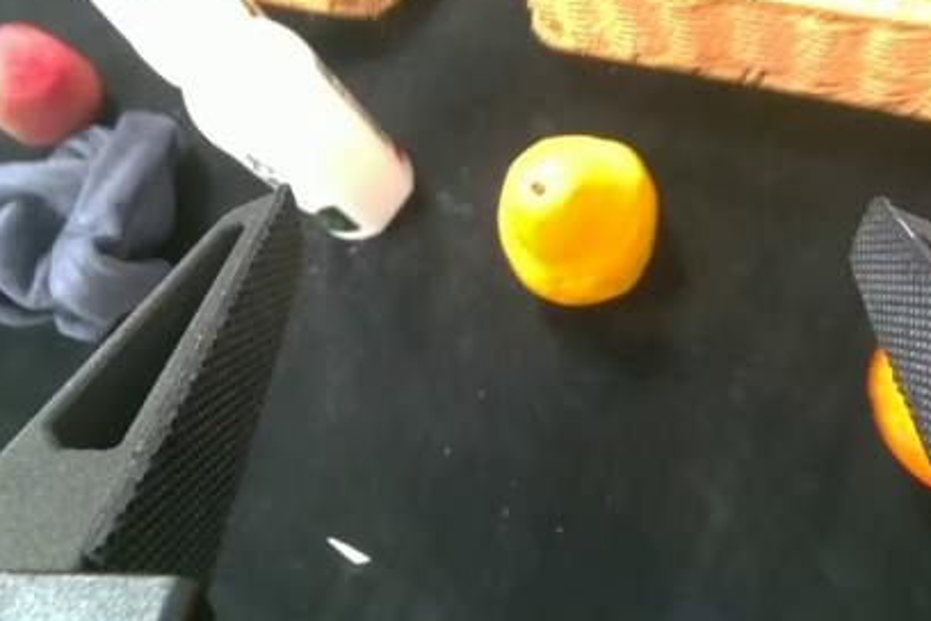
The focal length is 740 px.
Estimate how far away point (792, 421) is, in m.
0.287
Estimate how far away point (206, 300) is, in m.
0.098
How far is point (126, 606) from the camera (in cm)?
6.2
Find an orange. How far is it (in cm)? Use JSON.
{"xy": [580, 202], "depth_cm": 27.6}
